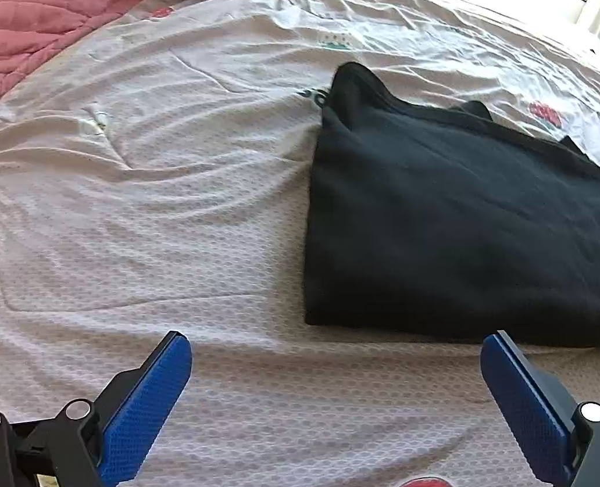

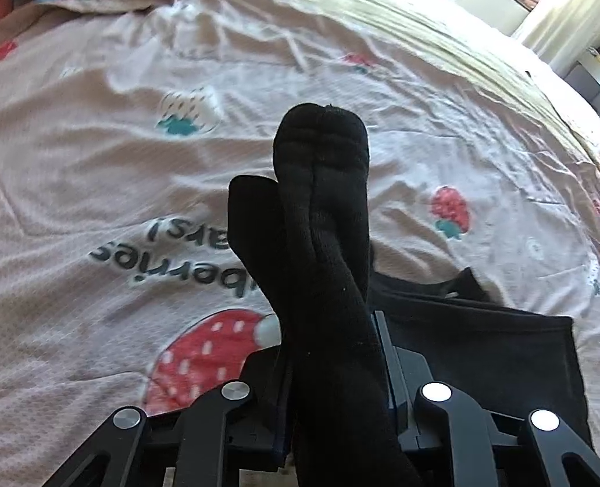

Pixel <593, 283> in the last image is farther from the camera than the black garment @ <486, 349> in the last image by 5.2 in.
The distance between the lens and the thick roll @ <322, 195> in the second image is 4.3 in.
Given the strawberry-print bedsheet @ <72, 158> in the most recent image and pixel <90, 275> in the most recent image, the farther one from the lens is the strawberry-print bedsheet @ <72, 158> in the most recent image.
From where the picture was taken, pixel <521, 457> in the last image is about 2.2 in away.
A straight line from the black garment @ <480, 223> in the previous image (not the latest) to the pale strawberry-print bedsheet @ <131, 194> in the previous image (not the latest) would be 8.4 in long.
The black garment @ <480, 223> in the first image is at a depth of 7.3 in.
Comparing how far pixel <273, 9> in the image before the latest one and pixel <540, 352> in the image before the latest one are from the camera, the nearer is pixel <540, 352> in the image before the latest one.
